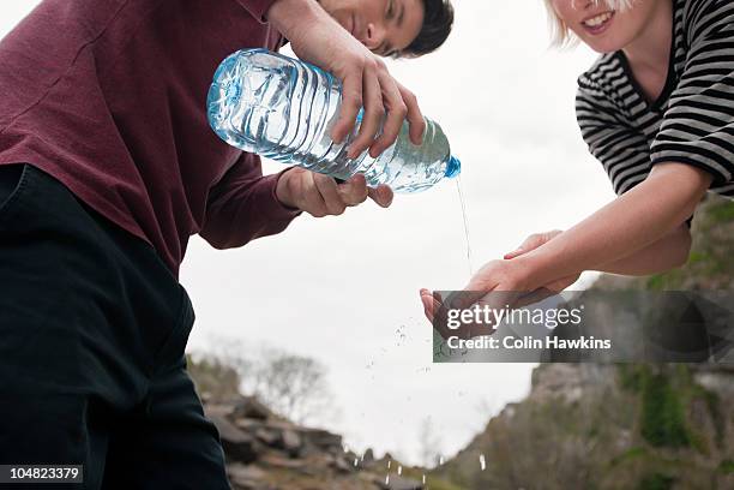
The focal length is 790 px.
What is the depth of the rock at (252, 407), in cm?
444.1
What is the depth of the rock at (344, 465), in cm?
430.1
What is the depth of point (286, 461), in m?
4.098
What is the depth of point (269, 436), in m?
4.172
